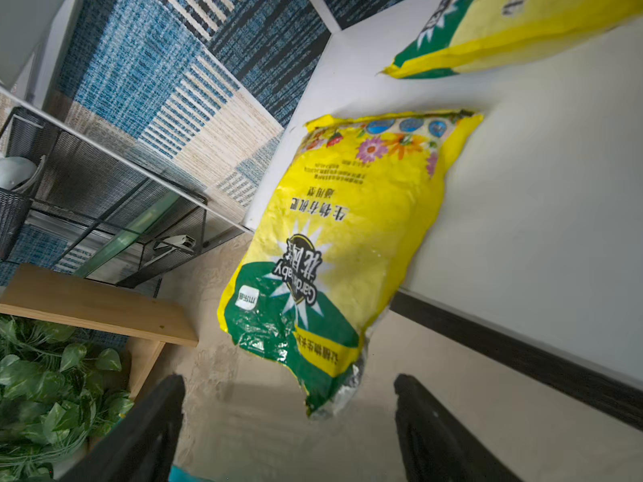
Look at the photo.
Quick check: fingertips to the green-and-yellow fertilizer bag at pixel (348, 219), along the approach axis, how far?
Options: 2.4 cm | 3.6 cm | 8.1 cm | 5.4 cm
5.4 cm
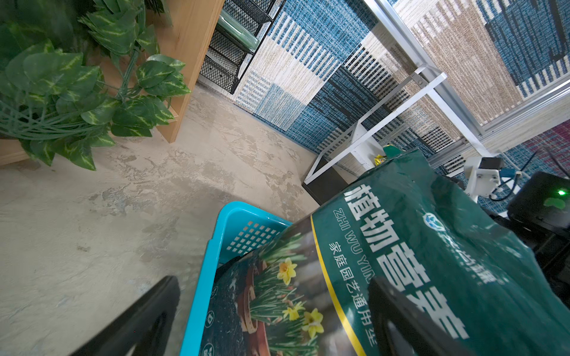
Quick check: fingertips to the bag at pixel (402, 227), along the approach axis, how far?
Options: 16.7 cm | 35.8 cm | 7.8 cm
7.8 cm
